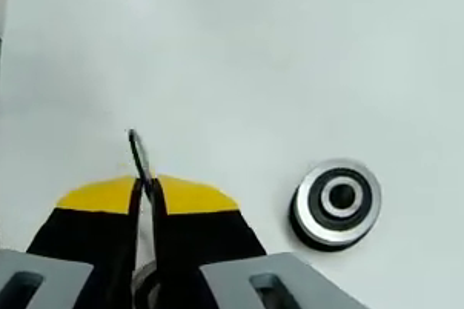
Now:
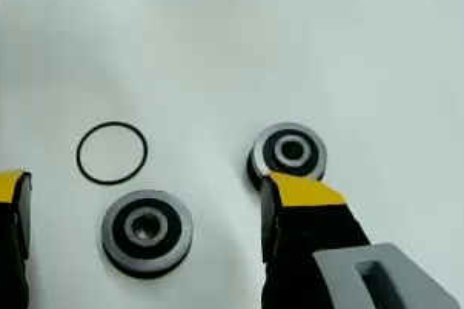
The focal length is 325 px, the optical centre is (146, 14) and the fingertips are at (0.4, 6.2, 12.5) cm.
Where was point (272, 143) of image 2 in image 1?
[319, 188]
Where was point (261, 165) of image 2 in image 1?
[306, 216]
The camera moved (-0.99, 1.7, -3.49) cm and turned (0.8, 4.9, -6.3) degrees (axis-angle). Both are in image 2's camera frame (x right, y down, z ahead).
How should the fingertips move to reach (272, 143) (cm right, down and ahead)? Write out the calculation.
In image 1: (319, 188)
Lens distortion: too large to triangulate
Depth ≈ 15.1 cm
Right of the camera ≈ 6.6 cm
Down from the camera ≈ 6.7 cm
From the fingertips = (right, down, depth) - fingertips = (6.6, 6.7, 15.1) - (0.4, 6.2, 12.5) = (6.2, 0.5, 2.6) cm
If I closed now, would that point be between the fingertips? no
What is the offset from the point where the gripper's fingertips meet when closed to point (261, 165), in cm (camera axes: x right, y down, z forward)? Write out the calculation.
In image 1: (306, 216)
Lens distortion: too large to triangulate
Depth ≈ 14.2 cm
Right of the camera ≈ 5.7 cm
Down from the camera ≈ 7.5 cm
From the fingertips = (right, down, depth) - fingertips = (5.7, 7.5, 14.2) - (0.4, 6.2, 12.5) = (5.3, 1.3, 1.7) cm
If I closed now, would that point be between the fingertips? no
